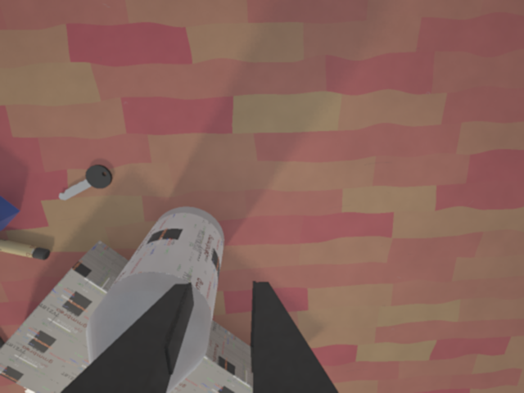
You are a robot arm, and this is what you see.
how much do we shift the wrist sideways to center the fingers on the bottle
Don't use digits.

Five centimetres to the left

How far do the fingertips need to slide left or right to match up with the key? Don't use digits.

Thirteen centimetres to the left

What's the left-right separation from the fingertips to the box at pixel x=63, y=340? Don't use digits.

Sixteen centimetres to the left

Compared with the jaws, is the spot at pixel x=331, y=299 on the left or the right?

Right

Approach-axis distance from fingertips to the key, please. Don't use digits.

Fourteen centimetres

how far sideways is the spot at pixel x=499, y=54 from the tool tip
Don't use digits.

Twenty-one centimetres to the right

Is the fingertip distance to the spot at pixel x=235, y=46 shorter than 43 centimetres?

Yes

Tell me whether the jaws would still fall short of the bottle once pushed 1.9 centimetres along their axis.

Yes

